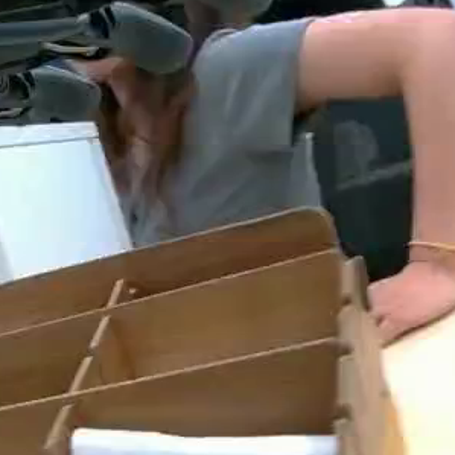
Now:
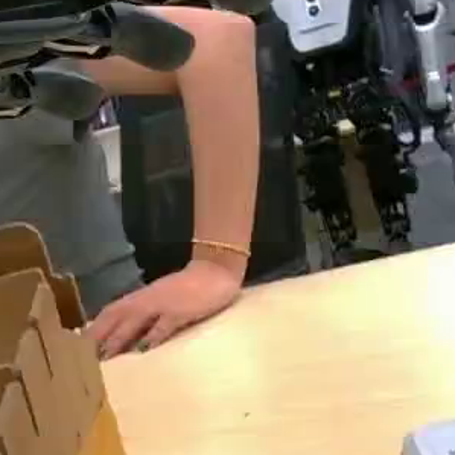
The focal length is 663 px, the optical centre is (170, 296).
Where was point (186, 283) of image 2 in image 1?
[407, 286]
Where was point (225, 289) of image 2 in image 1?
[449, 293]
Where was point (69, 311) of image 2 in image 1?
[356, 294]
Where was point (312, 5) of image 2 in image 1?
out of view
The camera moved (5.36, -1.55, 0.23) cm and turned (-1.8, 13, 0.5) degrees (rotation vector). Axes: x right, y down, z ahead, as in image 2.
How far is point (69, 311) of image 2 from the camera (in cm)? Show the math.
Match in image 1: (356, 294)
Lens distortion: small
With the camera's turn undone = (356, 294) rotated by (1.8, -13, -0.5) degrees = (201, 273)
Disparity in x = 201 - 69 = 132 px
Pixels from centre = 201 - 170 = 31 px
Depth = (focal length · move right - pixels from centre · move ahead) / disparity = (663 · 5.36 - 31 · 0.23) / 132 = (3553.68 - 7.13) / 132 = 3546.55 / 132 = 26.9 cm
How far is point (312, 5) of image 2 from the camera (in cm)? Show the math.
Match in image 1: out of view, so can't triangulate
Depth ≈ 181.2 cm
